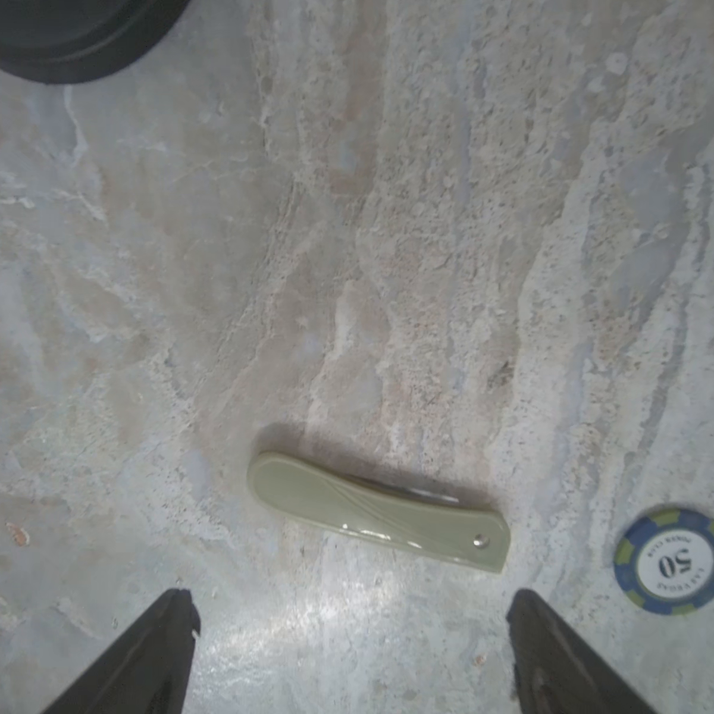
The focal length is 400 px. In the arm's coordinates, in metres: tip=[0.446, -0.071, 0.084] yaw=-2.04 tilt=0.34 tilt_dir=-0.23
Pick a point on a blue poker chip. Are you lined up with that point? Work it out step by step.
Blue poker chip: pixel (675, 548)
Going straight down, the gripper lands at: (362, 502)
Offset right in the picture ≈ 0.117 m
Offset up in the picture ≈ -0.017 m
Picture right, in the arm's axes = (cos(yaw), sin(yaw)) = (cos(-2.04), sin(-2.04)) = (-0.452, -0.892)
Picture up, in the arm's axes = (-sin(yaw), cos(yaw)) = (0.892, -0.452)
Move = offset right × picture right + offset up × picture up = 0.117 × (-0.452, -0.892) + (-0.017) × (0.892, -0.452) = (-0.068, -0.097) m
New position = tip + move = (0.446, -0.071) + (-0.068, -0.097) = (0.378, -0.168) m
Length of the move = √((-0.068)² + (-0.097)²) = 0.118 m
Lined up (within 0.02 m)? 0.118 ≥ 0.02, so no
